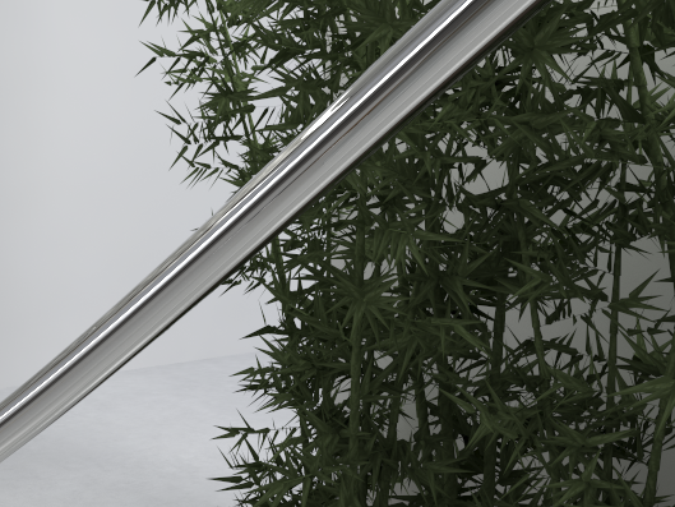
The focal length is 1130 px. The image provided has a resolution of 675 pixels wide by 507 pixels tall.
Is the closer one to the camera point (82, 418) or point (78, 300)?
point (82, 418)

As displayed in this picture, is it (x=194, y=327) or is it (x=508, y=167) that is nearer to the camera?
(x=508, y=167)

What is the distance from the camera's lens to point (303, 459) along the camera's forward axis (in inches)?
106

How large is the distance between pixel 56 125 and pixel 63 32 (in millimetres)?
630

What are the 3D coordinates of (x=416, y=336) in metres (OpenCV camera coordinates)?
(0.18, 0.19, 2.66)

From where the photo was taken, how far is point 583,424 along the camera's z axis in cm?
361

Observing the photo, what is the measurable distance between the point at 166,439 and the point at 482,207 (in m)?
3.70

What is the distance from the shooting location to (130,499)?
503 cm

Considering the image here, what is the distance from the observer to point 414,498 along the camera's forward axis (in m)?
3.00

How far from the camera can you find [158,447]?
590cm

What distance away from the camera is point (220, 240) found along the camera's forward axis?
113cm

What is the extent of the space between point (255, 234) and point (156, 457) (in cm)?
479

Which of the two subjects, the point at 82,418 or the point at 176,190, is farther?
the point at 176,190

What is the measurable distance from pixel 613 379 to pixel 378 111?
186 cm

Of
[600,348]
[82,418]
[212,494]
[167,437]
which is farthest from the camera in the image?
[82,418]

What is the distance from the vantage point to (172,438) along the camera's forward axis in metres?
6.07

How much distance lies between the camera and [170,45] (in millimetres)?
7971

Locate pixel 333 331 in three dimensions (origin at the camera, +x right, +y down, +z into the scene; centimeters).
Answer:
(-1, 19, 280)

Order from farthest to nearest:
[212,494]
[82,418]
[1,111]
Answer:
[1,111], [82,418], [212,494]

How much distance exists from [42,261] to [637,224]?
18.3ft

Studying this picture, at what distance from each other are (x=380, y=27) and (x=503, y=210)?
0.66 m

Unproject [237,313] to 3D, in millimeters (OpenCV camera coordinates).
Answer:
(-748, 448, 8471)

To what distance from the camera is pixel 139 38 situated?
25.7 ft
